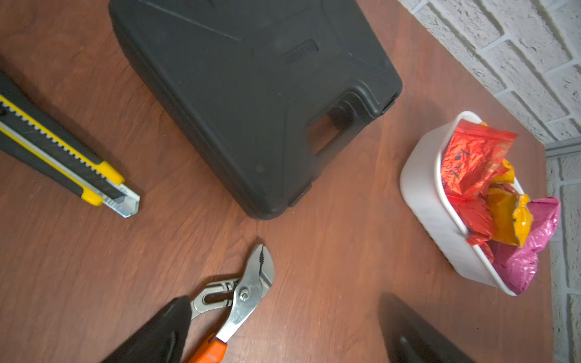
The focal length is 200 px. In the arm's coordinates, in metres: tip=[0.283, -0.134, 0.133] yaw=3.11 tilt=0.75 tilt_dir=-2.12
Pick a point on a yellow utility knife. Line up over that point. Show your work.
Yellow utility knife: at (63, 157)
Where the gripper would land: (234, 259)
Offset right in the picture ≈ -0.137 m
Offset up in the picture ≈ 0.082 m
Picture right, in the arm's axes = (cos(yaw), sin(yaw)) = (cos(3.11), sin(3.11)) = (-1.000, 0.032)
Picture up, in the arm's axes = (-sin(yaw), cos(yaw)) = (-0.032, -1.000)
Move = offset right * picture right + offset up * picture up = -0.137 * (-1.000, 0.032) + 0.082 * (-0.032, -1.000) = (0.134, -0.086) m
Goal = tip + move = (0.283, -0.134) + (0.134, -0.086) = (0.417, -0.220) m
Length of the move = sqrt(0.134^2 + (-0.086)^2) = 0.159 m
Lined up to begin with (within 0.02 m)? 0.159 >= 0.02, so no
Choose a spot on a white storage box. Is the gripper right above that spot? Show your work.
White storage box: at (424, 194)
Where the gripper would land: (234, 259)
Offset right in the picture ≈ 0.238 m
Offset up in the picture ≈ 0.069 m
Picture right, in the arm's axes = (cos(yaw), sin(yaw)) = (cos(3.11), sin(3.11)) = (-1.000, 0.032)
Picture up, in the arm's axes = (-sin(yaw), cos(yaw)) = (-0.032, -1.000)
Move = offset right * picture right + offset up * picture up = 0.238 * (-1.000, 0.032) + 0.069 * (-0.032, -1.000) = (-0.240, -0.061) m
Goal = tip + move = (0.283, -0.134) + (-0.240, -0.061) = (0.043, -0.195) m
Length of the move = sqrt((-0.240)^2 + (-0.061)^2) = 0.248 m
Lined up (within 0.02 m)? 0.248 >= 0.02, so no
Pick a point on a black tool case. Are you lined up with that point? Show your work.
Black tool case: at (251, 94)
Where the gripper would land: (234, 259)
Offset right in the picture ≈ -0.005 m, after correcting for the viewing angle (in raw pixels, the point is right of the landing spot)
Offset up in the picture ≈ 0.130 m
Picture right, in the arm's axes = (cos(yaw), sin(yaw)) = (cos(3.11), sin(3.11)) = (-1.000, 0.032)
Picture up, in the arm's axes = (-sin(yaw), cos(yaw)) = (-0.032, -1.000)
Move = offset right * picture right + offset up * picture up = -0.005 * (-1.000, 0.032) + 0.130 * (-0.032, -1.000) = (0.001, -0.130) m
Goal = tip + move = (0.283, -0.134) + (0.001, -0.130) = (0.284, -0.264) m
Length of the move = sqrt(0.001^2 + (-0.130)^2) = 0.130 m
Lined up (within 0.02 m)? 0.130 >= 0.02, so no
